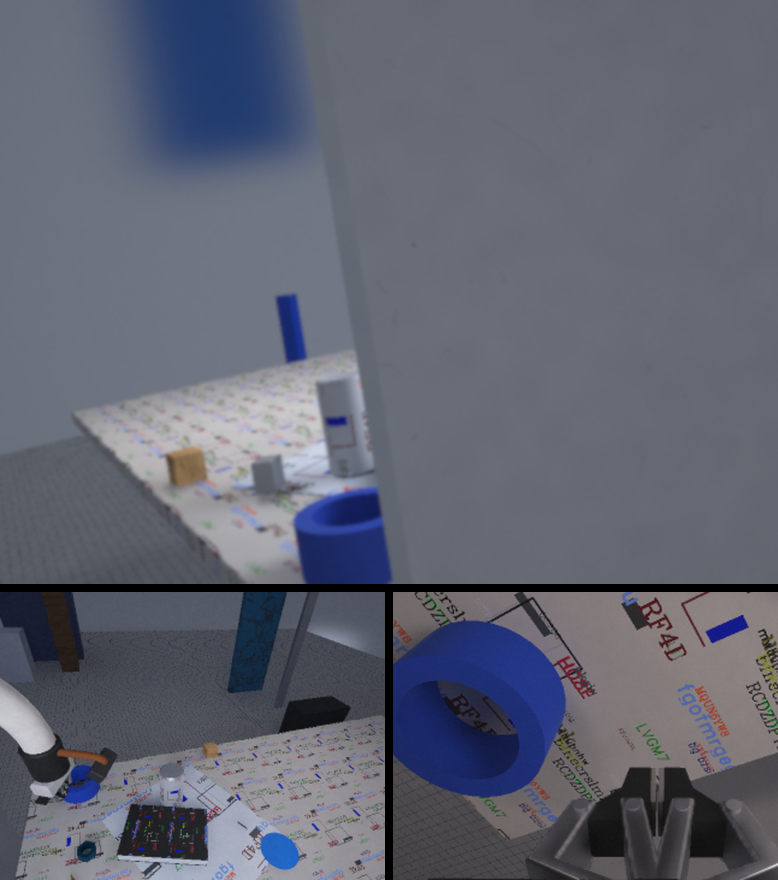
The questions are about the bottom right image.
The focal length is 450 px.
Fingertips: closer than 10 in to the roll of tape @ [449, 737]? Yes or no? Yes.
